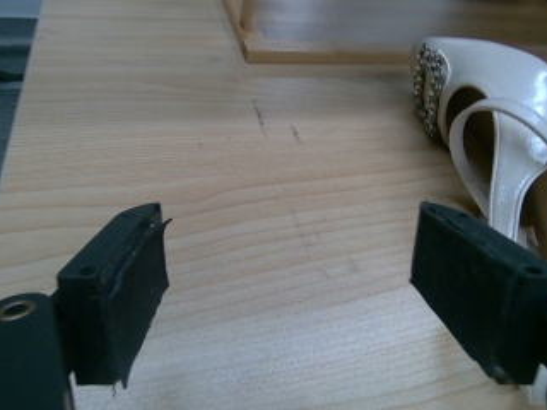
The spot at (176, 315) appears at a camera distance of 153 mm.
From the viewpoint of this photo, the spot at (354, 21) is 365 mm away.
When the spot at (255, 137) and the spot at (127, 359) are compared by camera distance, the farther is the spot at (255, 137).
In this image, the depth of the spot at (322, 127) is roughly 254 mm.
